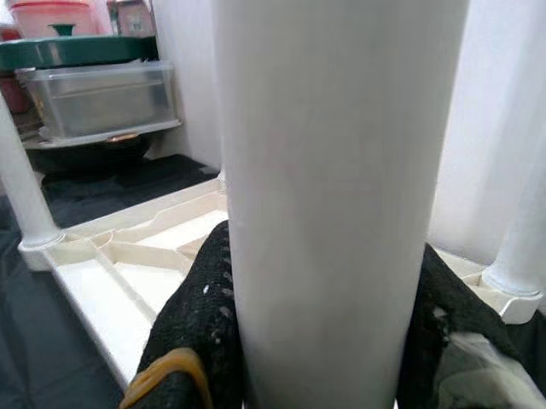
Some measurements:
Input: The white leg at pixel (332, 196) and pixel (113, 262): which of them is farther from the lens?
Output: pixel (113, 262)
Input: From the camera's point of view, which is nearer: pixel (116, 98) or pixel (113, 386)?
Output: pixel (113, 386)
Input: How far is the white leg at pixel (332, 196) to pixel (457, 256)? Give it in centimetres. Digits only.
Output: 35.3
Input: From where this photo was taken, how far away is pixel (103, 331)? Give it in centimetres. Digits only.
Output: 25.7
Input: Distance of pixel (29, 264) from the lens? Give it in centimetres. Digits only.
Output: 35.6
Input: In this picture, how far from the camera is pixel (457, 256)? Give it in centimetres. Digits only.
Output: 35.1
Input: Guess how far pixel (497, 208) is from the lens. Give it in centimetres. Digits only.
Output: 31.8
Input: Taking depth into account, what's the distance between pixel (116, 98) and pixel (29, 264)? Give it in centimetres. Digits only.
Output: 32.1
